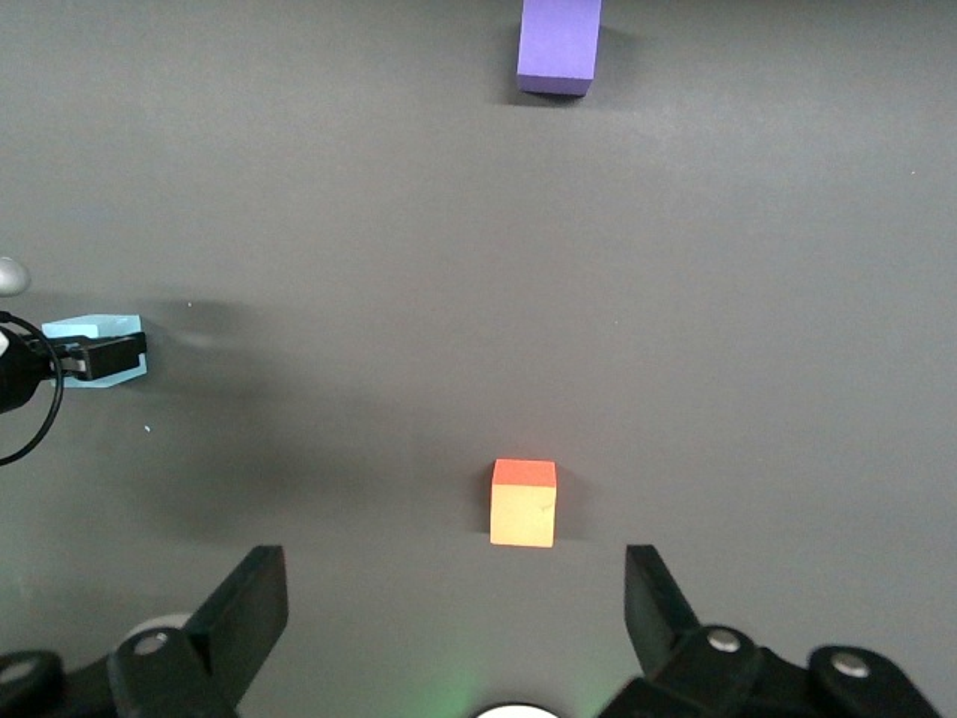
Determine the physical width of the orange block located at <524, 504>.
The orange block located at <524, 504>: about 6.4cm.
I'm wondering how far the blue block located at <105, 325> is from the orange block located at <524, 504>.
Looks like 44.3cm.
I want the one farther from the camera, the purple block located at <561, 42> or the blue block located at <105, 325>.
The blue block is the more distant one.
